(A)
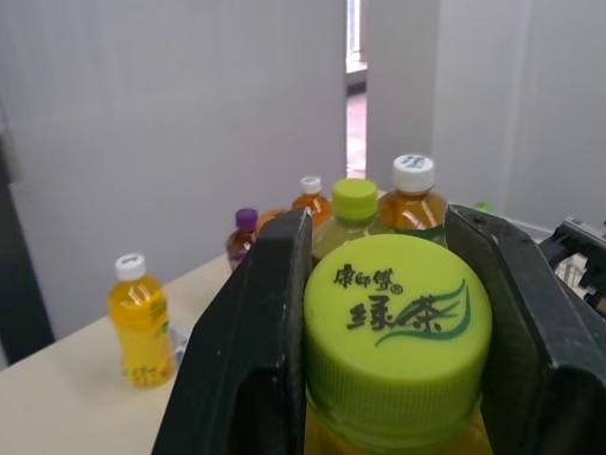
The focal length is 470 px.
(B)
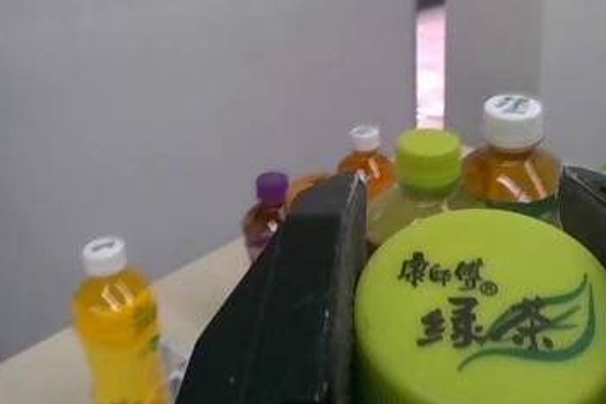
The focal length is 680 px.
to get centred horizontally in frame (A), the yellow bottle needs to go right.
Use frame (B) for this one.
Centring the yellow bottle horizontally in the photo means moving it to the right.
